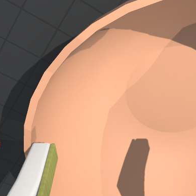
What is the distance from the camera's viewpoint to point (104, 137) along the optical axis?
0.200 meters

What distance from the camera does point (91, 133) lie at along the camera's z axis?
0.194 m

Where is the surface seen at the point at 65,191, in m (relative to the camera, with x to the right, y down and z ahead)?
(-0.017, 0.050, 0.176)

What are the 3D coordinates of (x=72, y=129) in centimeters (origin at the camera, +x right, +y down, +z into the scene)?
(-1.4, 1.7, 18.2)

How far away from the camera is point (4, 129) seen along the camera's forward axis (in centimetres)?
21.8

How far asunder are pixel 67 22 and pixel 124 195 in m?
0.110

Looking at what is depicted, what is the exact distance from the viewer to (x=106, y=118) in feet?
0.651

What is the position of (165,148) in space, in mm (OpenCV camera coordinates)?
(45, 34, 213)

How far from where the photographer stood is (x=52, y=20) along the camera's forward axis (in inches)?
6.92

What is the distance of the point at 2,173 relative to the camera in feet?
0.783

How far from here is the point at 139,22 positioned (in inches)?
6.08

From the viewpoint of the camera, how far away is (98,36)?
0.479 feet

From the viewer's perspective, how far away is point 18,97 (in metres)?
0.203
